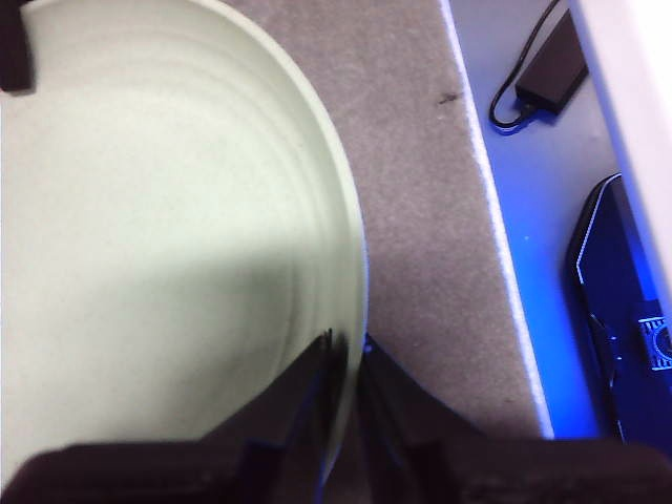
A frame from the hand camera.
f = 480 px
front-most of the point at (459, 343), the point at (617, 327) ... the point at (459, 343)
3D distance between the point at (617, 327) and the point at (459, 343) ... 73.0 cm
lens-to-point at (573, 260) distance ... 90.1 cm
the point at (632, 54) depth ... 19.0 cm
